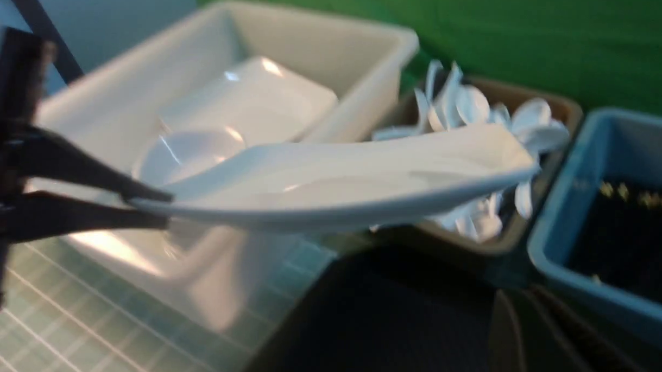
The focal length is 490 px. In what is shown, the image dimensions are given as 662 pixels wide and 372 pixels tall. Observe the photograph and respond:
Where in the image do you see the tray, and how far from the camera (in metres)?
(392, 319), 0.542 metres

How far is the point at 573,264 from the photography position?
55.2 centimetres

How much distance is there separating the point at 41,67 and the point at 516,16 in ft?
1.836

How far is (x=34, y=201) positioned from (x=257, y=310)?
0.346m

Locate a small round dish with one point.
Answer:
(185,153)

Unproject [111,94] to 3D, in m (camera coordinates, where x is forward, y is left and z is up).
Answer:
(0.765, 0.332, 0.139)

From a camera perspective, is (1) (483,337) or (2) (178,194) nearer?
(2) (178,194)

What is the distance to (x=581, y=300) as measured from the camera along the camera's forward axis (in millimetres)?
463

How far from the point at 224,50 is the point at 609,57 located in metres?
0.620

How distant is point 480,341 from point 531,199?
6.40 inches

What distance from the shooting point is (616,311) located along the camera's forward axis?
0.445m

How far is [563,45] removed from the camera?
2.066 feet

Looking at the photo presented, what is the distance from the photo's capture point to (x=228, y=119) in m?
0.799

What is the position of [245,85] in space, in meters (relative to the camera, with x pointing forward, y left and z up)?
(0.863, 0.147, 0.173)

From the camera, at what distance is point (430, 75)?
28.29 inches

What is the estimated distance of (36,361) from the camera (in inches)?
22.39

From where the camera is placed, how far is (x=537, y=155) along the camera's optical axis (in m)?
0.585

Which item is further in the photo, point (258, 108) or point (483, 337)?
point (258, 108)

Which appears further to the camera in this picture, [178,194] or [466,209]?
[466,209]
